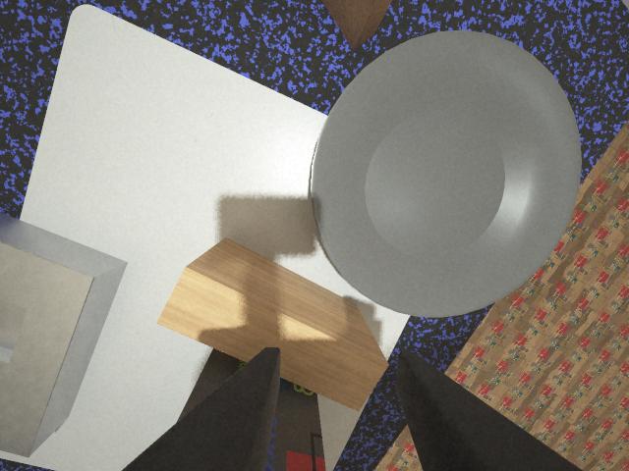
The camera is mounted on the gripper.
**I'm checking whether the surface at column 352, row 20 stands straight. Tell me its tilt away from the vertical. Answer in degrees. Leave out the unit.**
0

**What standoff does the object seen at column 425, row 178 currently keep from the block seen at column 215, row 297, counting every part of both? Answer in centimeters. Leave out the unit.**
1.4

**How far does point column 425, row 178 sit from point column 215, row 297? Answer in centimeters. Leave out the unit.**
17.0

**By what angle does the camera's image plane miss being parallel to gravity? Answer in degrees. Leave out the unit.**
79

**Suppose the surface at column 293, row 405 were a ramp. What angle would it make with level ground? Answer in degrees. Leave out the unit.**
90

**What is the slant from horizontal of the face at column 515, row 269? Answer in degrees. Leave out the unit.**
27

